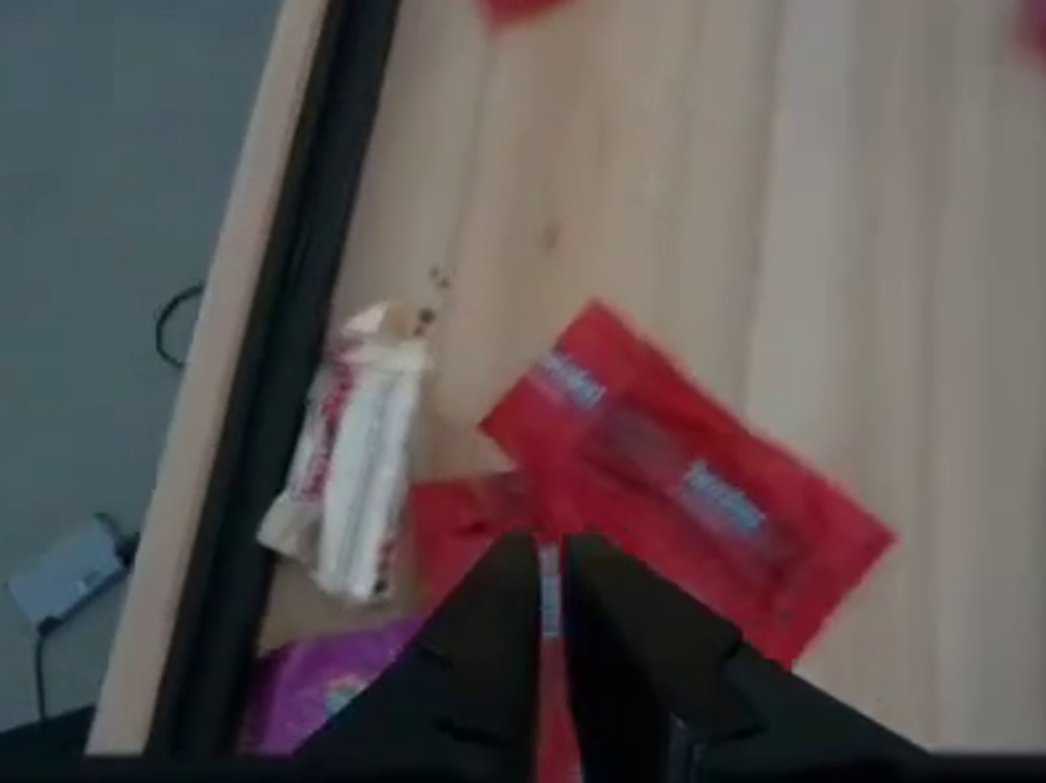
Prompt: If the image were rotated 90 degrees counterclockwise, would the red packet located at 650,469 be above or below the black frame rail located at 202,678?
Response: Above.

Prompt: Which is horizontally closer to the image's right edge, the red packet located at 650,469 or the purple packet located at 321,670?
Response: The red packet.

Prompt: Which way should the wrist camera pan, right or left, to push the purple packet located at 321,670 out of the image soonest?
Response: Right.

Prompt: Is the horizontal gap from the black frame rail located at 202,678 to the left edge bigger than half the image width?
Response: No.

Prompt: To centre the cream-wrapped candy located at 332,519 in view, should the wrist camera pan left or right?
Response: Left.

